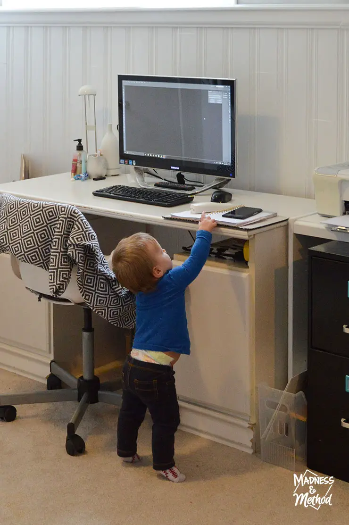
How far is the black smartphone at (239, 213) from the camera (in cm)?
240.8
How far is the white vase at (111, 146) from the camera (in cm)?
324.6
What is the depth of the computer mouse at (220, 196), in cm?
269.7
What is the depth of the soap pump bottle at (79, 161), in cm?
323.4
